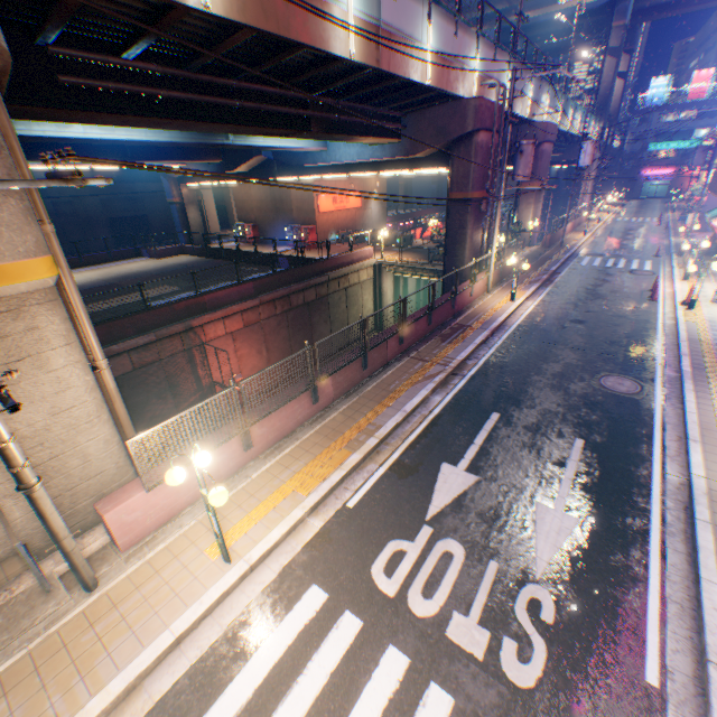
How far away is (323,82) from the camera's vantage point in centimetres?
1366

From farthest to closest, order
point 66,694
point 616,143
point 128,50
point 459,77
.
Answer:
point 616,143 → point 459,77 → point 128,50 → point 66,694

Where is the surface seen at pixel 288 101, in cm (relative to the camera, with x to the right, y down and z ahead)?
(-264, -970, 1353)

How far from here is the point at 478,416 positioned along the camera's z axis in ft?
33.7

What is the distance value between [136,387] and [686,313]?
25.0 meters

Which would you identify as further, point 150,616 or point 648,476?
point 648,476

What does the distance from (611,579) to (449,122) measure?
19.7 m

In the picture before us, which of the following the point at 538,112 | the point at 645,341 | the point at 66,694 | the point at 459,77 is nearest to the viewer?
the point at 66,694

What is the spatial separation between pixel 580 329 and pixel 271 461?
14.0m

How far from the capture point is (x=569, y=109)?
34719 millimetres

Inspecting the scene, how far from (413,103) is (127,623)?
22592 mm

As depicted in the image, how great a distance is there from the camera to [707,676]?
15.4ft

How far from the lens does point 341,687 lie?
492 cm

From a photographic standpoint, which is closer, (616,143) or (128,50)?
(128,50)

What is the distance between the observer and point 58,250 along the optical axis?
20.9ft

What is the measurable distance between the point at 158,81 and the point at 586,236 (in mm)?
37564

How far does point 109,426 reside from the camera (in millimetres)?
7371

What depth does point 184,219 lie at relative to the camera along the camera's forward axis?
37.5 metres

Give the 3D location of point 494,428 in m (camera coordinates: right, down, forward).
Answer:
(3.70, 1.90, 9.74)

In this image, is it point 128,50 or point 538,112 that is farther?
point 538,112

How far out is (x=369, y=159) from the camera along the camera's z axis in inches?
843

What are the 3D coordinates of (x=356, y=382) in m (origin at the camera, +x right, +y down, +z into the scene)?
(-0.05, 0.78, 11.63)

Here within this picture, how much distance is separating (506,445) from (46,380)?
9854 millimetres
